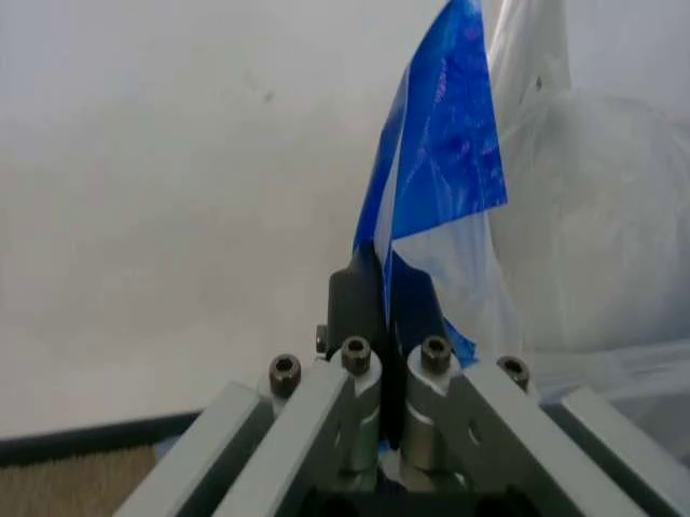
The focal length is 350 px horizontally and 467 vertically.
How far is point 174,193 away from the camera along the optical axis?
31.2 cm

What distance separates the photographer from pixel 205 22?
27.4 centimetres

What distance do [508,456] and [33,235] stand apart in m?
0.359

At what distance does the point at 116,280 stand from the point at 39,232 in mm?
62

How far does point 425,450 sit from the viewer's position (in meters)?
0.087

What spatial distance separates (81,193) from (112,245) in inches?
1.58

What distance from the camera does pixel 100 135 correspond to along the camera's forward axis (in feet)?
0.903

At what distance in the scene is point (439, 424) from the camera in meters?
0.083

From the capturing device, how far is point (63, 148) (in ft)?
0.881

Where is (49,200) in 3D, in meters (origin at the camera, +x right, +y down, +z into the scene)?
(-0.235, -0.035, 0.277)

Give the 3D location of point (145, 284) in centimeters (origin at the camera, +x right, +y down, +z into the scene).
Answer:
(-18.9, 1.8, 33.2)

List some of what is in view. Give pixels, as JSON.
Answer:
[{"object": "strip", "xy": [437, 162]}]

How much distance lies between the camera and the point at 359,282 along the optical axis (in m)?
0.115

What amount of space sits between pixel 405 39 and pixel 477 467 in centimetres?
33.1

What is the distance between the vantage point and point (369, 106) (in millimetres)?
350
